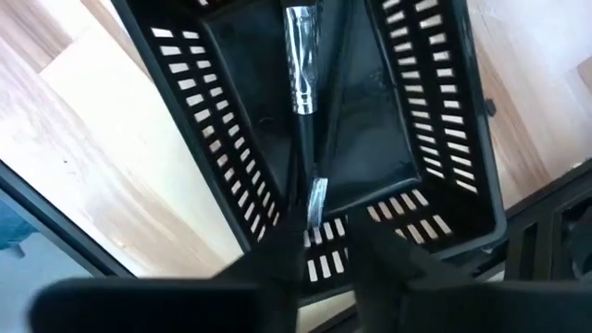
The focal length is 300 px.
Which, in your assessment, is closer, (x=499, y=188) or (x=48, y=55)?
(x=499, y=188)

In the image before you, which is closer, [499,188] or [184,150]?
[499,188]

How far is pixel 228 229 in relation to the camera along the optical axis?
193 mm

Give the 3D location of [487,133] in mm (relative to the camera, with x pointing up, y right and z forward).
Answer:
(14, 78, 121)

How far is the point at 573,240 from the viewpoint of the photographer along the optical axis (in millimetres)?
175

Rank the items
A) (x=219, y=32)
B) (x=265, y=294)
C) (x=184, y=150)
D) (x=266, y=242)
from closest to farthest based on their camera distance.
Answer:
1. (x=265, y=294)
2. (x=266, y=242)
3. (x=219, y=32)
4. (x=184, y=150)

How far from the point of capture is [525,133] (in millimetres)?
178

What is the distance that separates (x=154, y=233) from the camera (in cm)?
19.2

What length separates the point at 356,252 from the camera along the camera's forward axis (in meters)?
0.09

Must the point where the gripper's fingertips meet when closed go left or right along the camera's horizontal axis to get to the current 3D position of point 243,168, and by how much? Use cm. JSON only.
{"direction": "left", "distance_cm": 3.7}

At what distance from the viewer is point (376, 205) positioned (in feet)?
0.60

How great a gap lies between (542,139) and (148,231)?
251 mm

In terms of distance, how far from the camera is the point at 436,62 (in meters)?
0.13

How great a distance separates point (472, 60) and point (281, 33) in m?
0.09

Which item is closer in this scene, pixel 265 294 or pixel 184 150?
pixel 265 294

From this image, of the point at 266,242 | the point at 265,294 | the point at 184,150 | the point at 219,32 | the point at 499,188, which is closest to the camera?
the point at 265,294

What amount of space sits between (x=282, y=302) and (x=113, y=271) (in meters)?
0.19

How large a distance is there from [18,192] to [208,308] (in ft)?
0.70

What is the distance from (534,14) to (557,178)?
0.10 meters

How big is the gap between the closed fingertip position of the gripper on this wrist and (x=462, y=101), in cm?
7.5

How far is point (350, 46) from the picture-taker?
156mm

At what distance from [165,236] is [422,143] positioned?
0.547ft

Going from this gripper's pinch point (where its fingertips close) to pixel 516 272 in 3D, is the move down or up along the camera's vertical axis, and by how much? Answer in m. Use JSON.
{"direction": "down", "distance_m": 0.041}

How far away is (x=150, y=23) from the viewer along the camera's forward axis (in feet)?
0.36

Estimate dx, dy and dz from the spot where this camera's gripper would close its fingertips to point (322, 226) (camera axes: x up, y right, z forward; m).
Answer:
(-0.017, 0.005, 0.071)

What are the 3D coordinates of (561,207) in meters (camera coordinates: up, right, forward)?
(-0.024, 0.158, 0.177)

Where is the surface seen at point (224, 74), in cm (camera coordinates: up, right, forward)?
(4.9, -3.8, 15.7)
